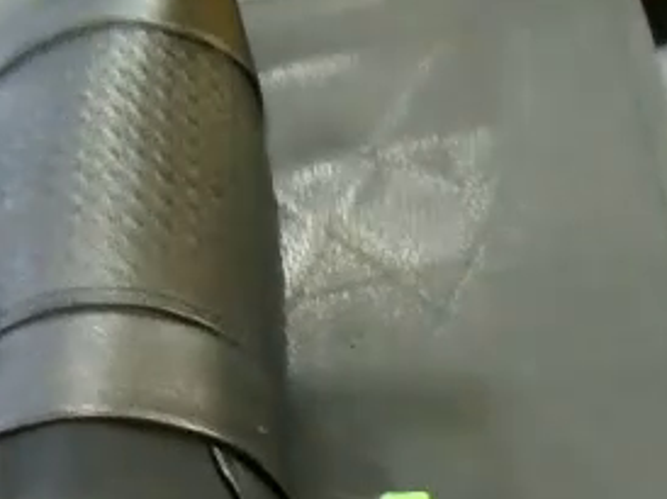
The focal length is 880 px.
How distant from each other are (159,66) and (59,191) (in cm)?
3.3

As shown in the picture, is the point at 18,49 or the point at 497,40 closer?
the point at 18,49

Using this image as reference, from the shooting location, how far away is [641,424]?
0.238m

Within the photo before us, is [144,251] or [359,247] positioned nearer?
[144,251]

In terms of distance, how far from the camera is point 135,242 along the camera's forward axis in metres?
0.150

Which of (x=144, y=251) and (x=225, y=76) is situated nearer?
(x=144, y=251)

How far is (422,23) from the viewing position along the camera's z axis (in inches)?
9.59

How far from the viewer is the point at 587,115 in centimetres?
24.3

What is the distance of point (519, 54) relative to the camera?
0.799 ft

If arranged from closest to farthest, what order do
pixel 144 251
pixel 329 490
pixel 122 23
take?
pixel 144 251 → pixel 122 23 → pixel 329 490

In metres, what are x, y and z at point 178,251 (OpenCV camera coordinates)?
(-0.027, 0.000, 0.152)

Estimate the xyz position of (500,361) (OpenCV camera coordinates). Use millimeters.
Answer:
(46, 30, 238)

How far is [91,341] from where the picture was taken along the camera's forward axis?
138 mm

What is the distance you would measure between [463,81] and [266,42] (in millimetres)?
56

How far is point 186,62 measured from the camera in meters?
0.172

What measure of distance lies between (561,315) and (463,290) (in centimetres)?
2.8

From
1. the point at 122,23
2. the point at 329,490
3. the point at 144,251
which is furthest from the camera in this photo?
the point at 329,490

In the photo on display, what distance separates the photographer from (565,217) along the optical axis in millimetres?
241

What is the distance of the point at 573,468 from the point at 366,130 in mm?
109

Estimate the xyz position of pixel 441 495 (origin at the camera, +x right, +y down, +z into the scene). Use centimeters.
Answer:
(3.1, 6.7, 23.6)

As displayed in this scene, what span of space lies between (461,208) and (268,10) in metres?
0.076

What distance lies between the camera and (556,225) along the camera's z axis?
241 millimetres

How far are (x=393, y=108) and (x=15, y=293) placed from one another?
5.04 inches
